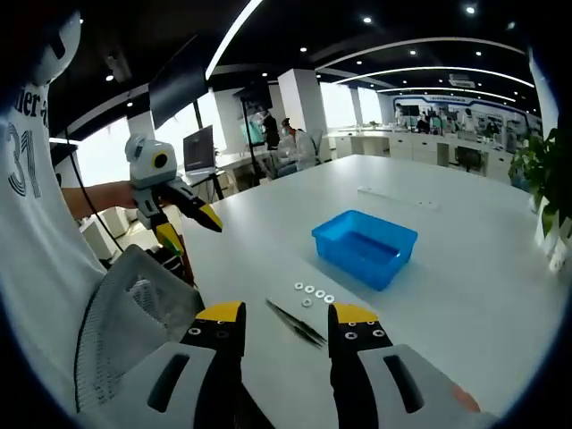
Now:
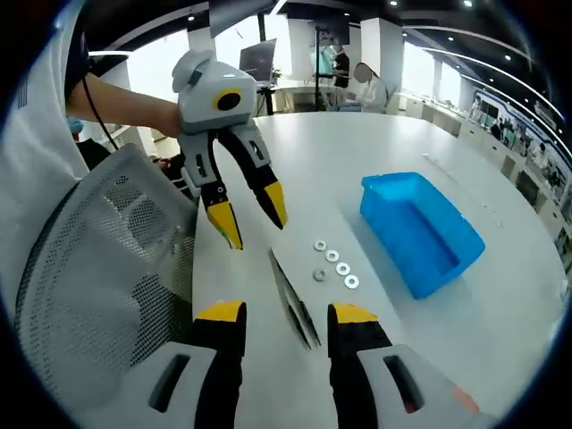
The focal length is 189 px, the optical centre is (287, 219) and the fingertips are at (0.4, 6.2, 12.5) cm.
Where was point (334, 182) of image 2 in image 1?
[292, 240]
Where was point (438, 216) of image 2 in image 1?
[376, 232]
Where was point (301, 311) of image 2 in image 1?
[303, 326]
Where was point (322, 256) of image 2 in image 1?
[302, 291]
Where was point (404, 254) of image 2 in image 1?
[358, 267]
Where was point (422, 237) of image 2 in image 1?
[367, 250]
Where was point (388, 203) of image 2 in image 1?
[335, 240]
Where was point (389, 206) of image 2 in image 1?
[336, 242]
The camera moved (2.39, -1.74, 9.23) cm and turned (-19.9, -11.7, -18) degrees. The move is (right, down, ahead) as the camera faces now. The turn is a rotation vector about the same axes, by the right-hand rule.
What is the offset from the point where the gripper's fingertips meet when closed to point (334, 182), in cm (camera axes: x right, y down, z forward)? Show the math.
Match in image 1: (292, 240)
Lens distortion: small
Corrected for the turn = (292, 240) rotated by (19.9, 11.7, 18) degrees = (335, 181)
Disparity in x = 335 − 334 = 1 px, too small to triangulate
Estimated depth ≈ 31.6 cm
Right of the camera ≈ 8.1 cm
Down from the camera ≈ -6.3 cm
From the fingertips = (right, down, depth) − fingertips = (8.1, -6.3, 31.6) − (0.4, 6.2, 12.5) = (7.7, -12.5, 19.1) cm
Between the fingers? no
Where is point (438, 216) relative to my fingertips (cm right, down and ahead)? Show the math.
Match in image 1: (376, 232)
Lens distortion: too large to triangulate
Estimated depth ≈ 21.6 cm
Right of the camera ≈ 22.4 cm
Down from the camera ≈ -0.4 cm
From the fingertips = (right, down, depth) − fingertips = (22.4, -0.4, 21.6) − (0.4, 6.2, 12.5) = (22.0, -6.6, 9.1) cm
Between the fingers? no
